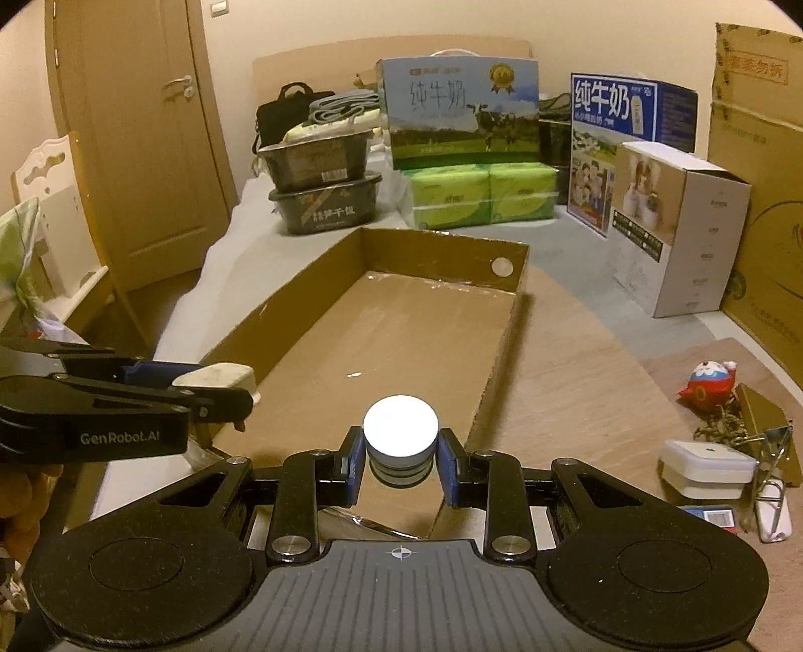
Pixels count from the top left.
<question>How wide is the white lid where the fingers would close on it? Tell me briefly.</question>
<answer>Around 25 mm across.</answer>
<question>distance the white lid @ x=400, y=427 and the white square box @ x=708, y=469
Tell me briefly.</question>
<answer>The distance is about 206 mm.</answer>
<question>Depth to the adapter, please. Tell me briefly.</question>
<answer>192 mm.</answer>
